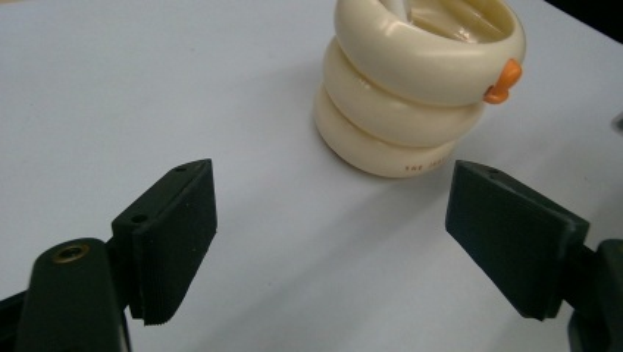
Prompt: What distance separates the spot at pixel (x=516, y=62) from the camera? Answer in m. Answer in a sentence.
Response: Relative to the camera, the spot at pixel (x=516, y=62) sits at a depth of 0.151 m.

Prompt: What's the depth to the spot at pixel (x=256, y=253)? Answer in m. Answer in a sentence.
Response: Looking through the camera, the spot at pixel (x=256, y=253) is about 0.173 m away.

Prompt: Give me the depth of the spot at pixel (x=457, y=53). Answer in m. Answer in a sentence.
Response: Judging by eye, the spot at pixel (x=457, y=53) is 0.142 m from the camera.

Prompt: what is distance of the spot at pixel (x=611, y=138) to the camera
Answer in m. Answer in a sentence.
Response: Seen from the camera, the spot at pixel (x=611, y=138) lies at a depth of 0.288 m.

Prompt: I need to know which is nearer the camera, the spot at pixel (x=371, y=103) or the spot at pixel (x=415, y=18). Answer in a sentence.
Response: Between the spot at pixel (x=371, y=103) and the spot at pixel (x=415, y=18), the one that comes first in depth is the spot at pixel (x=371, y=103).

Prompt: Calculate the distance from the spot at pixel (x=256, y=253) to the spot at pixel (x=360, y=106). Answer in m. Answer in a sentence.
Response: The distance separating the spot at pixel (x=256, y=253) and the spot at pixel (x=360, y=106) is roughly 0.098 m.

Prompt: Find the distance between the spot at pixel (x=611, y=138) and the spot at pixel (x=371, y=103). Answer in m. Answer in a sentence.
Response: A straight line from the spot at pixel (x=611, y=138) to the spot at pixel (x=371, y=103) would be 0.269 m long.

